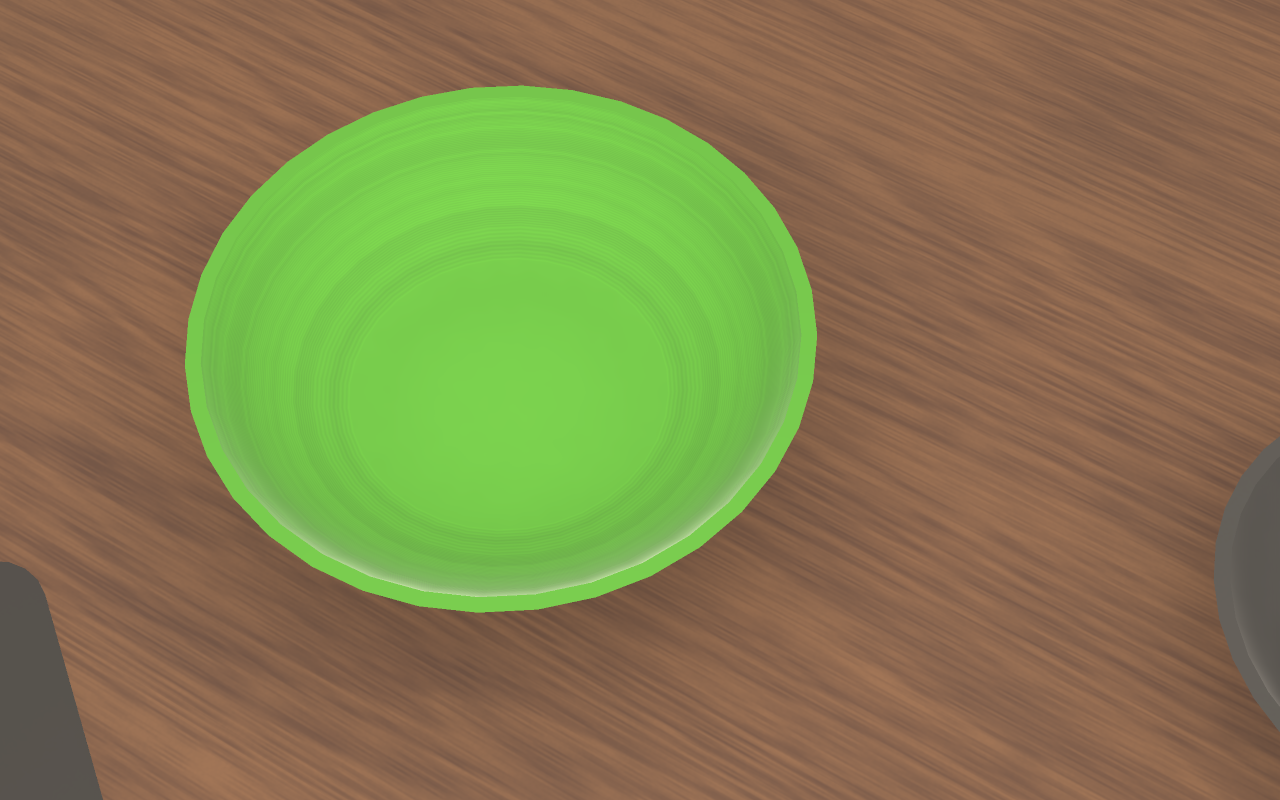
the bowl near (500, 349) ↔ point (57, 788) distance: 4.7 inches
lens-to-point (1211, 239) distance: 16.6 inches
the bowl near (500, 349) distance from viewpoint: 15.9 inches
less depth (point (57, 788) vs point (507, 155)): point (57, 788)
measured depth of point (673, 635): 14.8 inches
